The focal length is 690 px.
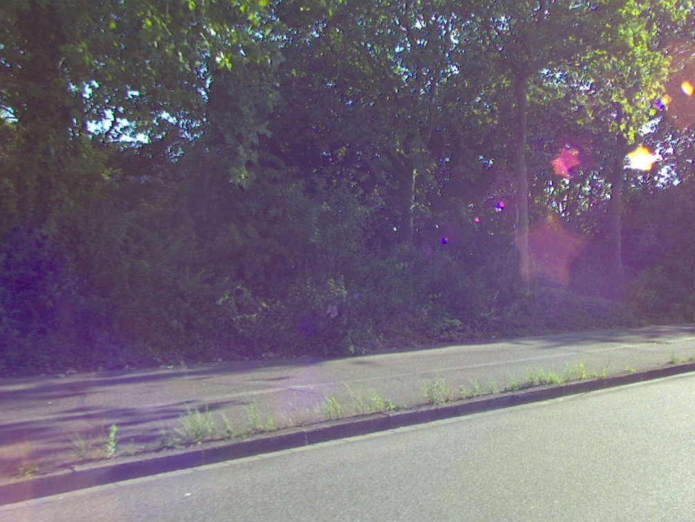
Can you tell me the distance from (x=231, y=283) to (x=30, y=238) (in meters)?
2.69

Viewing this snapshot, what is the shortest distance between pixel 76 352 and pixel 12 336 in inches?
31.6

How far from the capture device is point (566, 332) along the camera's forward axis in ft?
46.8

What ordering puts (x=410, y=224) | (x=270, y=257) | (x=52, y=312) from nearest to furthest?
(x=52, y=312) < (x=270, y=257) < (x=410, y=224)

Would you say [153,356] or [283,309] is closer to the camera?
[153,356]

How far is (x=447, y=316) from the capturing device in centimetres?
1309

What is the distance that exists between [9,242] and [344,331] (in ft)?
16.2

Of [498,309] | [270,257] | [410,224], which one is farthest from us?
[410,224]

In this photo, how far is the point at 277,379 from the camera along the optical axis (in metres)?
8.29

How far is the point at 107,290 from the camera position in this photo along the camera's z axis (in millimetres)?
9703

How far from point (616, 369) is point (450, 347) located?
2.78 m

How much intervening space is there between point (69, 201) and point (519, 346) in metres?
7.50

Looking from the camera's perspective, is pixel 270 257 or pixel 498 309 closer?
pixel 270 257

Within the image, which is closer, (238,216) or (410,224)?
(238,216)

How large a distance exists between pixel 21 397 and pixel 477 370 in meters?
5.53

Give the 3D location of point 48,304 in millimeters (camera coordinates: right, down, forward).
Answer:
(-3972, 566, 9378)

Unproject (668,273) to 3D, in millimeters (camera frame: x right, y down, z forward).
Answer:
(9572, 360, 20101)

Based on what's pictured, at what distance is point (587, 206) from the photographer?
153 feet

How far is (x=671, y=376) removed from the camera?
995 centimetres

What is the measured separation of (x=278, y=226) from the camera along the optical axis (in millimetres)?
11449

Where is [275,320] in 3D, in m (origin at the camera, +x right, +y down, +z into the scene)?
(-1.06, 0.86, 10.41)

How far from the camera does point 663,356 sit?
1103 cm

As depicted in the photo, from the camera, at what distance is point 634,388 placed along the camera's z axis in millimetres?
8860
